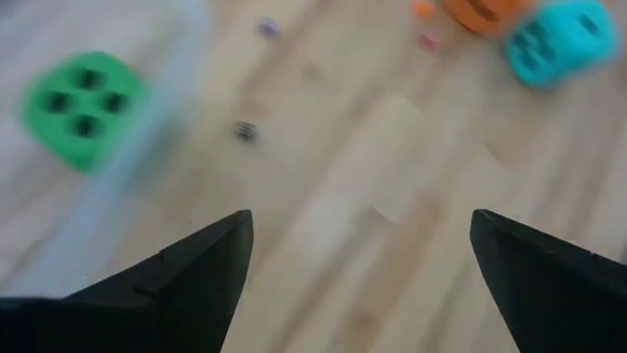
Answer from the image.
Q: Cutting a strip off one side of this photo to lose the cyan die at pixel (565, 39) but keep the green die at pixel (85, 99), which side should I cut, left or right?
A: Right.
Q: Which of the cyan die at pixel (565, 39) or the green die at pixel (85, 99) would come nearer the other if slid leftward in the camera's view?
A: The cyan die.
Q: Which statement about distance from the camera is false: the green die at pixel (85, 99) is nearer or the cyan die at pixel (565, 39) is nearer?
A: The cyan die is nearer.
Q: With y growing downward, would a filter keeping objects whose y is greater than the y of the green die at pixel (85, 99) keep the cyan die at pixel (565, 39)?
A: No.
